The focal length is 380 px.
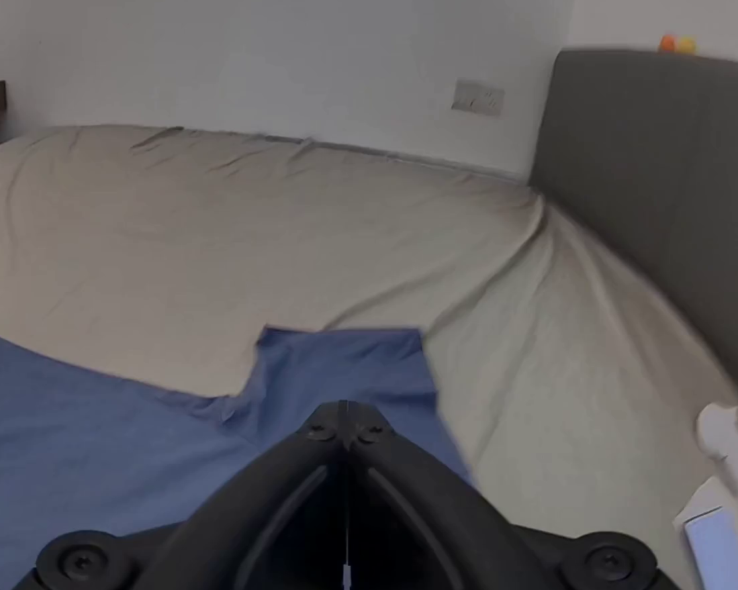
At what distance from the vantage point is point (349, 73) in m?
1.10

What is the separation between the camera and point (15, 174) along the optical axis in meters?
0.69

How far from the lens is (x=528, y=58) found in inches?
41.86

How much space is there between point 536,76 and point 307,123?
824mm

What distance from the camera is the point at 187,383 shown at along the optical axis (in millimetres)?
345

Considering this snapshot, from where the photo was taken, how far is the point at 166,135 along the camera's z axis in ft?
3.58

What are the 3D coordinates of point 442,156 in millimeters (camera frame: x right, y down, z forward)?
(265, -482, 1269)

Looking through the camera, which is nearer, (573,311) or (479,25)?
(573,311)

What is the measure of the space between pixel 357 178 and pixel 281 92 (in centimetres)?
48.9

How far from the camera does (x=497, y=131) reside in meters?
1.21

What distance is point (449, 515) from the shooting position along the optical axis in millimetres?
61

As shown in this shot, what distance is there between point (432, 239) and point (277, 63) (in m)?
0.86

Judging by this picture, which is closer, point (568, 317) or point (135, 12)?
point (568, 317)

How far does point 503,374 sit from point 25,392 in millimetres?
521

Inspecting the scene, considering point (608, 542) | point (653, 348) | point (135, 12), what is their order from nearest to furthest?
point (608, 542) → point (653, 348) → point (135, 12)

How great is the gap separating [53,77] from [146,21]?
508 millimetres

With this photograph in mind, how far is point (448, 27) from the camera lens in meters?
1.02

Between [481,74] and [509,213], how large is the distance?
561 mm

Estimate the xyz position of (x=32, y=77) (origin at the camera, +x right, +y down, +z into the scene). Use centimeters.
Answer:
(-140.5, -86.3, 98.3)

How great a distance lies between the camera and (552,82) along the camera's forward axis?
106.7cm

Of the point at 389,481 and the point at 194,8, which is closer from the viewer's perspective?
the point at 389,481

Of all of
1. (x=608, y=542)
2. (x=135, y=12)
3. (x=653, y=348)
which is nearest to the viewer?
(x=608, y=542)

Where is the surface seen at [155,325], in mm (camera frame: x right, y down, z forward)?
(-248, 41, 401)
